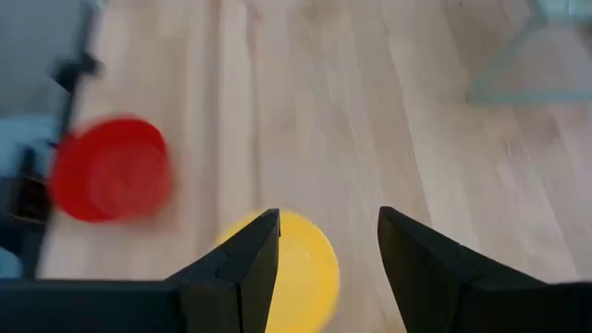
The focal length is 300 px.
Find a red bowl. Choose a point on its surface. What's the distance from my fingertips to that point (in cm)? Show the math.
Where the fingertips would meet: at (326, 219), depth ~ 10.9 cm
Red bowl: at (110, 170), depth ~ 34.7 cm
Forward = object depth - fingertip depth = 34.7 - 10.9 = 23.8 cm
Right of the fingertips ~ -22.9 cm
Down from the fingertips ~ -1.5 cm
Distance = sqrt(forward**2 + right**2 + down**2) = sqrt(23.8**2 + (-22.9)**2 + (-1.5)**2) = 33.1 cm
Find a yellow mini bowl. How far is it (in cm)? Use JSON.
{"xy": [289, 266], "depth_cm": 30.8}
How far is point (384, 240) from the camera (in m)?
0.098
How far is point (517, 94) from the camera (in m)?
0.390
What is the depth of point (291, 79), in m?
0.396
